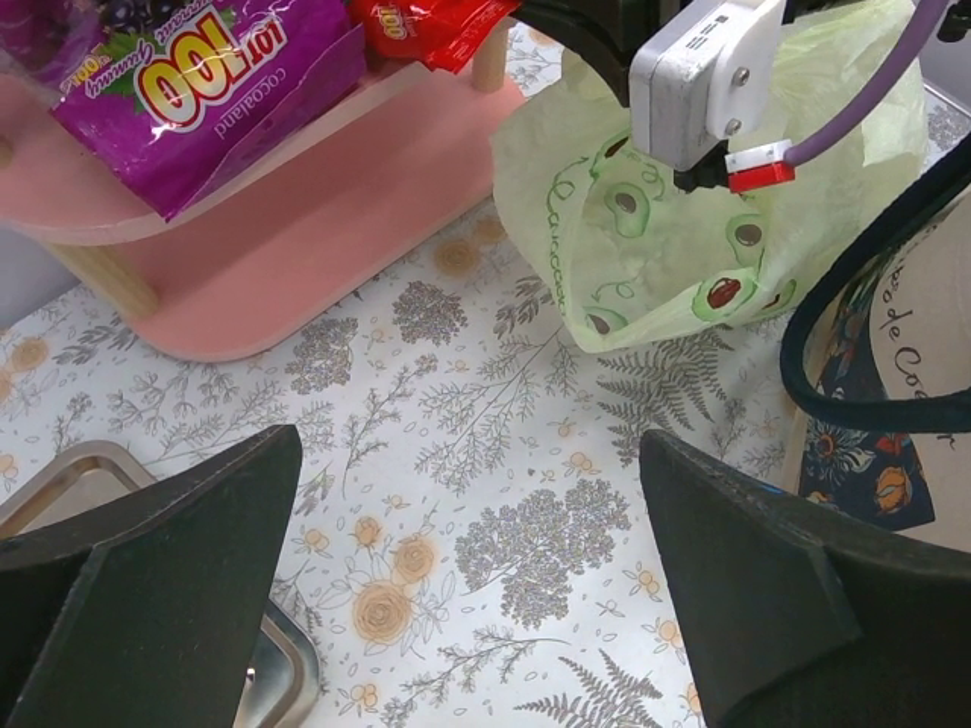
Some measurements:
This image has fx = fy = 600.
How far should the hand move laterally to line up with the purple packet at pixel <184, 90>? Left 0.125m.
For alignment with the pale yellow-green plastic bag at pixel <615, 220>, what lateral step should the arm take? Right 0.100m.
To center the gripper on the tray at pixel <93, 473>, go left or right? Left.
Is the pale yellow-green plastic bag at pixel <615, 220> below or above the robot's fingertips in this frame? Above.
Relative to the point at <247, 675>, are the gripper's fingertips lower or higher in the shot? Higher.
